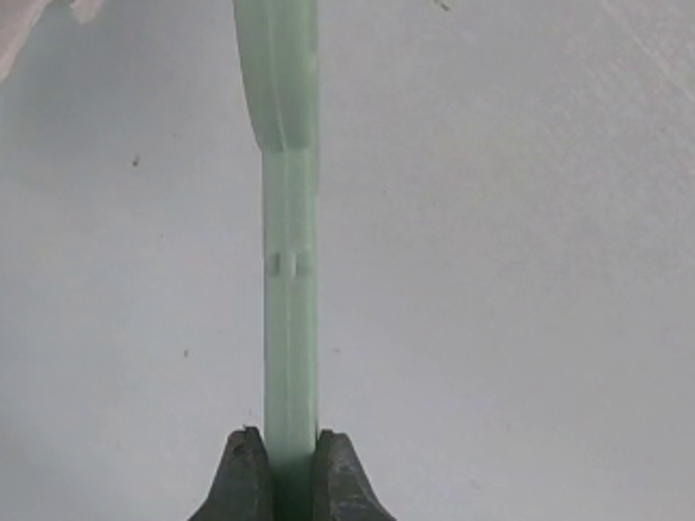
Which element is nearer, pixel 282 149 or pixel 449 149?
pixel 282 149

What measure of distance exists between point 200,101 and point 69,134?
47mm

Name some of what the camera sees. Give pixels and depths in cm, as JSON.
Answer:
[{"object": "thin green sweeper blade", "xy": [288, 136], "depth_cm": 12.5}]

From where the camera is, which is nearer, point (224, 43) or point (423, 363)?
point (224, 43)

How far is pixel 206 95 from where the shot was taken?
0.291 m

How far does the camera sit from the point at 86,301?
300 millimetres

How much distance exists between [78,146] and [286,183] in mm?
186

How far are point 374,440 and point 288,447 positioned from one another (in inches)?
7.72

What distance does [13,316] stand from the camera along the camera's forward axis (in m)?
0.299

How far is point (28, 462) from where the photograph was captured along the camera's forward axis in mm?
308

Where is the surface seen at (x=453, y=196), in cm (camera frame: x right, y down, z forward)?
(3.7, -2.2, 30.3)

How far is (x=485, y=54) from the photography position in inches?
11.66

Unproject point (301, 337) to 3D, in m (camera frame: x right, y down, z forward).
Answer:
(-0.007, 0.012, 0.127)

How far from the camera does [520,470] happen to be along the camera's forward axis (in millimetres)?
324

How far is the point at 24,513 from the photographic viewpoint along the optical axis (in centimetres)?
31.2

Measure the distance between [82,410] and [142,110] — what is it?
112 millimetres

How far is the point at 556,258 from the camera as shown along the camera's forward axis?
1.018ft

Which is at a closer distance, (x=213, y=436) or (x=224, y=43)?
(x=224, y=43)
